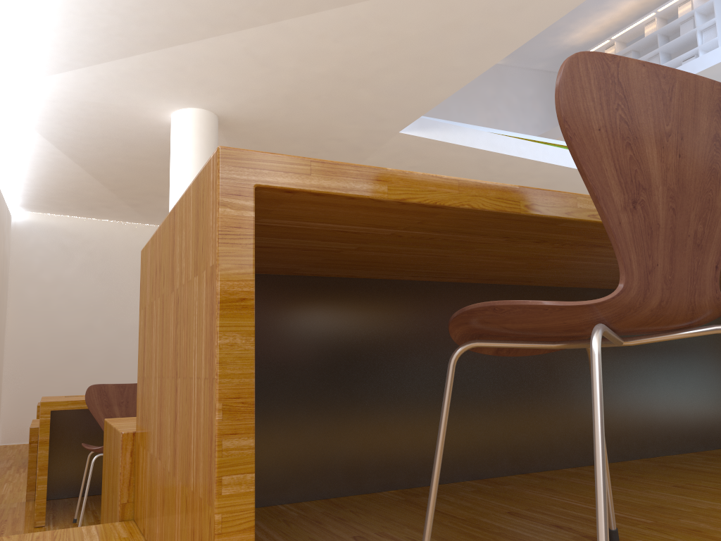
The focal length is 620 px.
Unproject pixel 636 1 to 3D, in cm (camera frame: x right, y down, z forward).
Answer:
(499, -487, 1129)

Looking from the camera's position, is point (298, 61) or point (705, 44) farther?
point (705, 44)

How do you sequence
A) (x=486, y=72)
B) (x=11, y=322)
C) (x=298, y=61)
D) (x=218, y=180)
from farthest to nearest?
(x=486, y=72) > (x=11, y=322) > (x=298, y=61) > (x=218, y=180)

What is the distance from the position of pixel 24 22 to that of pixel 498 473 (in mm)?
4234

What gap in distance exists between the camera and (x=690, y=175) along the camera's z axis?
2.65 ft

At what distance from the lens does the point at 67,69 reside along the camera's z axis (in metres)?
4.91

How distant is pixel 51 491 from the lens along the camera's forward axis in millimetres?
3737

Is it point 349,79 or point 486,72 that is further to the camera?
point 486,72

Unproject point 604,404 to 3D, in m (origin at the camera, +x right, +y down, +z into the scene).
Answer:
(0.78, 0.43, 2.00)

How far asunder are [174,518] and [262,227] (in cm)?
47

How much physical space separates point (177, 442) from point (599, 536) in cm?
61

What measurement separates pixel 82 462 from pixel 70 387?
18.3 ft

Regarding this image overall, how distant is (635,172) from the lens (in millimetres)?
772

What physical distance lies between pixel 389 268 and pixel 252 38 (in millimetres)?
3694

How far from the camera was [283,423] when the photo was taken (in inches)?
60.1

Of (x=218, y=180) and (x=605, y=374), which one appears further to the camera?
(x=605, y=374)

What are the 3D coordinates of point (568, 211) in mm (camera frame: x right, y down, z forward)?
(352, -99, 1056)

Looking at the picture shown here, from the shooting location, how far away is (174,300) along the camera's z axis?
104 cm

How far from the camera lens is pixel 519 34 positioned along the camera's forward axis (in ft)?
16.0

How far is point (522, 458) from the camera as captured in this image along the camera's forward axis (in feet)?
5.99

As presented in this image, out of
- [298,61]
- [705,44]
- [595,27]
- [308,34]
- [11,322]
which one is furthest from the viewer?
[595,27]

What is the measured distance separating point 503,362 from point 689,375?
0.82m

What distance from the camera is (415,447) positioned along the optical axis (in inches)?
66.0
